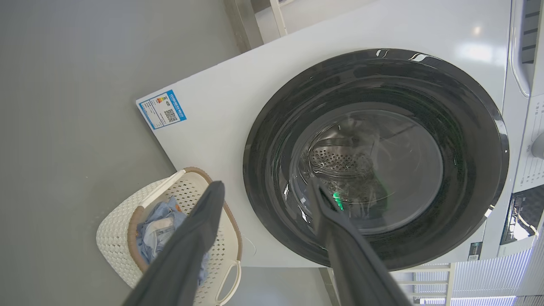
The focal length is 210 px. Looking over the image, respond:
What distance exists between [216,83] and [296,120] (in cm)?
16.3

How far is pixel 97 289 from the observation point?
0.345 metres

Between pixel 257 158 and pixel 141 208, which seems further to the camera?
pixel 257 158

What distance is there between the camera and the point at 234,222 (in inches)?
20.51

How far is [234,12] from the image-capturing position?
86.8 centimetres

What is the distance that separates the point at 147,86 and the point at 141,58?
7.0cm

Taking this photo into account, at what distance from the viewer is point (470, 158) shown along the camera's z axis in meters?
0.329

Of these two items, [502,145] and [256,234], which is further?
[256,234]

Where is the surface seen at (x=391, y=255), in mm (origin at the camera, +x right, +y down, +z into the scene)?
(259, 228, 442)

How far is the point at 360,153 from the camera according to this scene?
1.444 feet

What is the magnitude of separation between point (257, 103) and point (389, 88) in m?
0.216

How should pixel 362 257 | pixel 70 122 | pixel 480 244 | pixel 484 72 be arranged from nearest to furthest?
pixel 362 257 → pixel 484 72 → pixel 70 122 → pixel 480 244

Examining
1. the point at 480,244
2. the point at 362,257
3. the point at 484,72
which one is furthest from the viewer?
the point at 480,244

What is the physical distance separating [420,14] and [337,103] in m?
0.161

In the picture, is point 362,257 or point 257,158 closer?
point 362,257

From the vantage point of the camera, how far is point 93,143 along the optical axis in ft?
1.248

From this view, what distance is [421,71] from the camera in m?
0.286

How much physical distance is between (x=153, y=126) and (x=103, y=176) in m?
0.140

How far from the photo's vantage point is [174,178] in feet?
1.218

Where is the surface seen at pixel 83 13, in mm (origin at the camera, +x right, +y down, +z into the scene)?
(-375, -271, 395)

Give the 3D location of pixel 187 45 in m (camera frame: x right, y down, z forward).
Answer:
(-0.269, -0.333, 0.663)

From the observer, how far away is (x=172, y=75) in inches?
23.15

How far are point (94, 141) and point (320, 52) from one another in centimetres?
43.3
